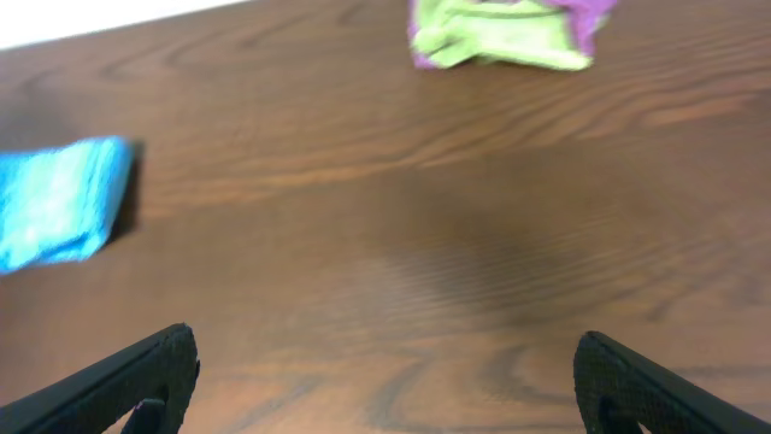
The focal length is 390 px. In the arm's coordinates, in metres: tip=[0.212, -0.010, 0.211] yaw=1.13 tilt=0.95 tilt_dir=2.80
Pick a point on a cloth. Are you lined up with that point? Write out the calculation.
Cloth: pixel (63, 182)
Where the gripper would land if it went straight down: (423, 411)
Gap right in the picture ≈ -0.341 m
Gap up in the picture ≈ 0.195 m
Picture right, in the arm's axes = (cos(yaw), sin(yaw)) = (cos(1.13), sin(1.13)) = (0.427, 0.904)
Picture up, in the arm's axes = (-sin(yaw), cos(yaw)) = (-0.904, 0.427)
Move = gap right · picture right + gap up · picture up = -0.341 · (0.427, 0.904) + 0.195 · (-0.904, 0.427) = (-0.322, -0.225) m
New position = tip + move = (0.212, -0.010) + (-0.322, -0.225) = (-0.110, -0.235) m
Length of the move = √((-0.322)² + (-0.225)²) = 0.393 m
Lined up (within 0.02 m)? 0.393 ≥ 0.02, so no
